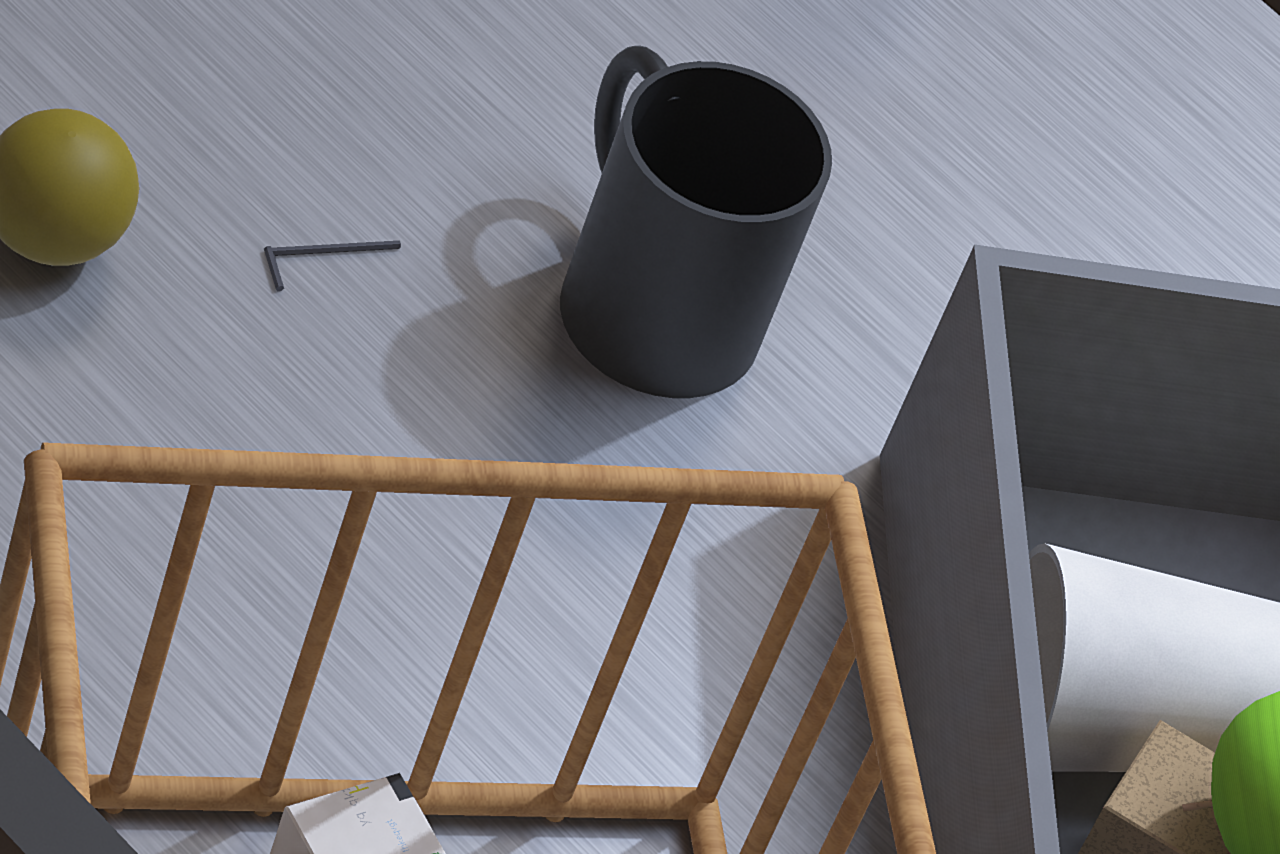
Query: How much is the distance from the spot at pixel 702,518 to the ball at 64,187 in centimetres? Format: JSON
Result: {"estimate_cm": 26}
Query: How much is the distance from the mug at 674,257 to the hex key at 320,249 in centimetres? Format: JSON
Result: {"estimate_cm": 14}
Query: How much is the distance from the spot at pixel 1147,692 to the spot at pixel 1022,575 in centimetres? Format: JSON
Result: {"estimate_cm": 8}
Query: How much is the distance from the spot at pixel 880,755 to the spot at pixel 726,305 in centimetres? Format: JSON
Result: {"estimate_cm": 32}
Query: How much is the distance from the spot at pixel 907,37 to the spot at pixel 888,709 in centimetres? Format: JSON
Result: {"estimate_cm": 53}
